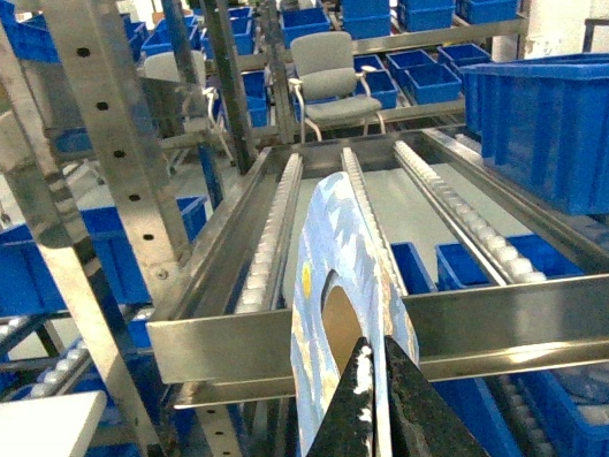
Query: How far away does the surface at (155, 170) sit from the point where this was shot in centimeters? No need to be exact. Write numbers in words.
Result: Fifty-one centimetres.
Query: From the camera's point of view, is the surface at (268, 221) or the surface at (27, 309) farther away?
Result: The surface at (27, 309).
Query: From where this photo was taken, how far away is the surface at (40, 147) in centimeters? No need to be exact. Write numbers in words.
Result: Forty-six centimetres.
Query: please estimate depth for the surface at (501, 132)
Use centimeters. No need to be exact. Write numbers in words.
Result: Seventy-five centimetres.
